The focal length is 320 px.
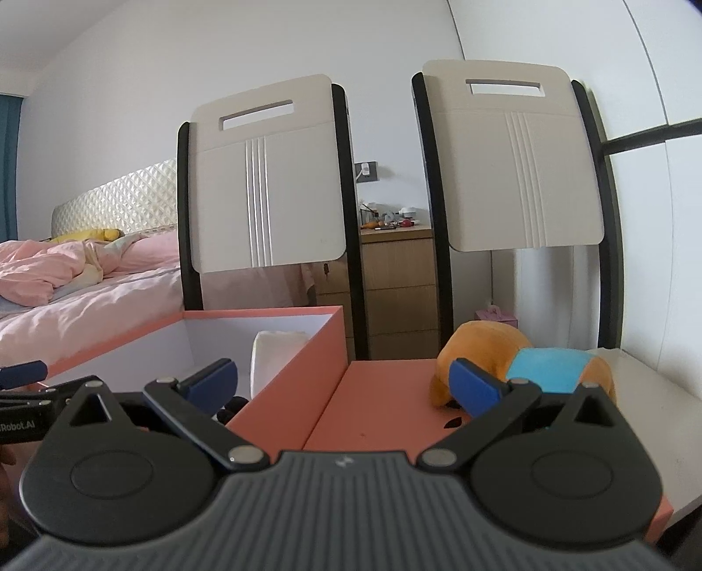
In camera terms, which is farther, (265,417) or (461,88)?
(461,88)

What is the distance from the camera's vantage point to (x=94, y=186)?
4.953 ft

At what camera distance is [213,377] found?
10.7cm

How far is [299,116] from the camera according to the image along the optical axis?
19.48 inches

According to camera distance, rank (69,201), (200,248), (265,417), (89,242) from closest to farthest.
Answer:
(265,417) < (200,248) < (89,242) < (69,201)

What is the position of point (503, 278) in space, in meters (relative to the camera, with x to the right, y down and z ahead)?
(0.624, -0.019, 1.153)

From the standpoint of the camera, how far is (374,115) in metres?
1.244

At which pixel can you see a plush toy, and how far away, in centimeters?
[483,347], 28.2 centimeters

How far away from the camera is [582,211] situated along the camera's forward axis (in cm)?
41.3

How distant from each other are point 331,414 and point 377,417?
4.8cm

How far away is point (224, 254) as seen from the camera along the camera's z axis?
53.8 centimetres

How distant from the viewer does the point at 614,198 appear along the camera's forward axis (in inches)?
15.54

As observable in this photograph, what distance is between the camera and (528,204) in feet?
1.412

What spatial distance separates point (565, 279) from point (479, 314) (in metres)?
0.496

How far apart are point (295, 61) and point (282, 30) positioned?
0.732 ft

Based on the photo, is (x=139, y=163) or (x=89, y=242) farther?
(x=139, y=163)

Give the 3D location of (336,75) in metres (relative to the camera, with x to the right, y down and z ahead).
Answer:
(-0.024, -0.912, 1.231)

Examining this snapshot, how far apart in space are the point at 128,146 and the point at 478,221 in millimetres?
1837

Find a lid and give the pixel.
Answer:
(386, 395)
